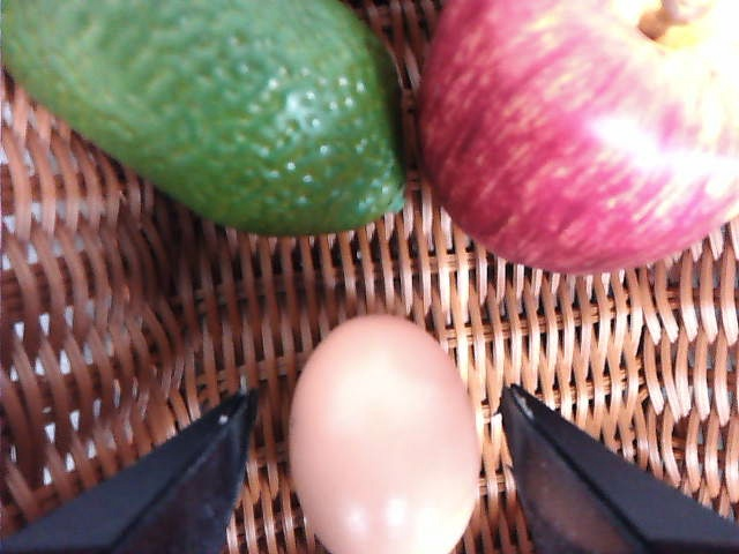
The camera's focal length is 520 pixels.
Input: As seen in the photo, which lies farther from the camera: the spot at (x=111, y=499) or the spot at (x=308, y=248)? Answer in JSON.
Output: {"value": "spot at (x=308, y=248)"}
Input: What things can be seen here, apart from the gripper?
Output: avocado, apple, egg, wicker basket
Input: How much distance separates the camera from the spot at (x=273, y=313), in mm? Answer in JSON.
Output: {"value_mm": 138}
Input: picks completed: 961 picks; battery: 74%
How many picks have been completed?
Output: 961 picks have been completed.
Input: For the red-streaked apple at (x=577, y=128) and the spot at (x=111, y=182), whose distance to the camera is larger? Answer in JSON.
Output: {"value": "spot at (x=111, y=182)"}
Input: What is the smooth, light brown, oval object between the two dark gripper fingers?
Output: It looks like an egg.
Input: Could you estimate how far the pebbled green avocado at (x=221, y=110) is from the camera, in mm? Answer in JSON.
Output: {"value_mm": 84}
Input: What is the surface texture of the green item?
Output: bumpy and pebbled
